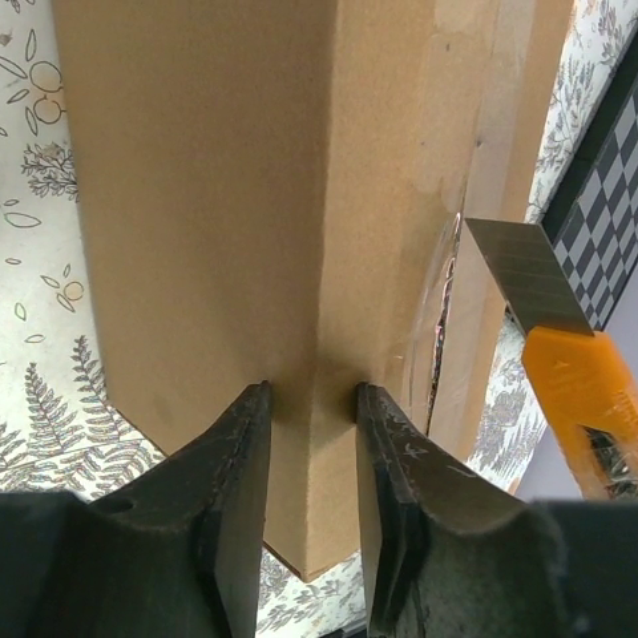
Which direction, left or right, aligns the end effector with the slim orange cutter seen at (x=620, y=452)?
a) left
b) right
b)

How far does the camera sit from the slim orange cutter?
a) 137 mm
b) 43 mm
c) 246 mm
d) 76 mm
a)

Which side of the fingers is the box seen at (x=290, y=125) on, and how far over (mm)?
Left: 5 mm

What's the remaining forward stroke to the box?
a) 43 mm
b) 5 mm
c) 21 mm
d) 10 mm
c)

